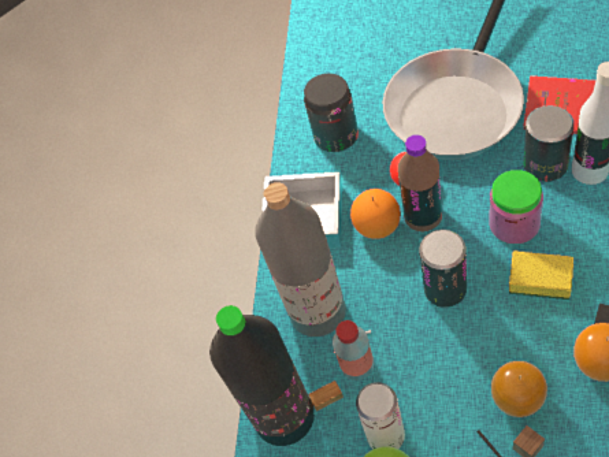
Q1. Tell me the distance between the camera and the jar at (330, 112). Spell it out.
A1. one hundred thirty-seven centimetres

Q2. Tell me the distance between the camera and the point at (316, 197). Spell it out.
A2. one hundred forty centimetres

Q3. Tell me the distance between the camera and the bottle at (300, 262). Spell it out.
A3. one hundred eight centimetres

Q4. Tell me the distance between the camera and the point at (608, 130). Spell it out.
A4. one hundred twenty-one centimetres

